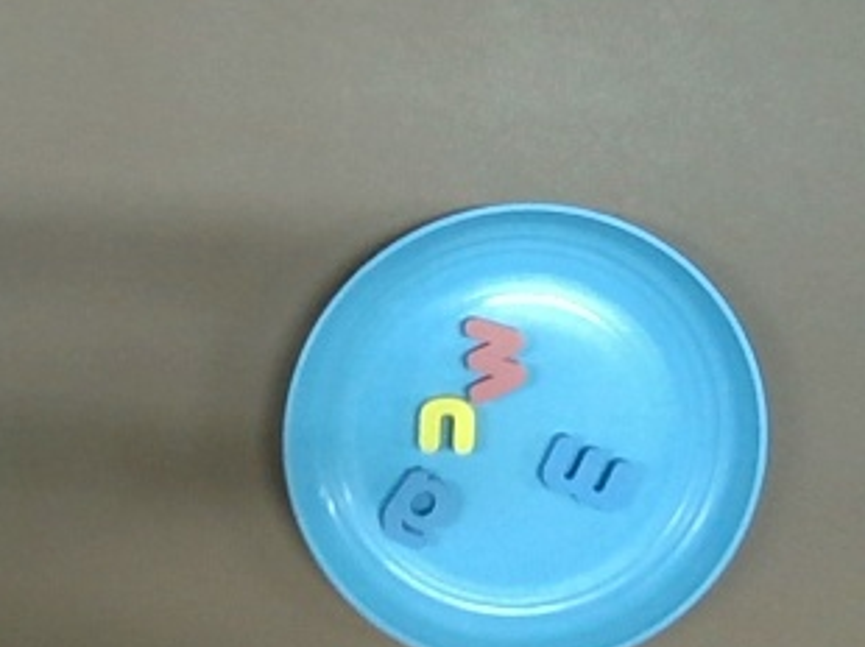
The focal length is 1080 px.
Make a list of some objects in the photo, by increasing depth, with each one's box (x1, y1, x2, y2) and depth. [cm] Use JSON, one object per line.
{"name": "red letter", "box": [460, 318, 527, 404], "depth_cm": 45.1}
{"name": "yellow letter n", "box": [416, 396, 477, 455], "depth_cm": 45.6}
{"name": "blue letter", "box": [539, 435, 642, 510], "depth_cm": 46.1}
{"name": "blue letter", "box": [382, 469, 463, 547], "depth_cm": 46.5}

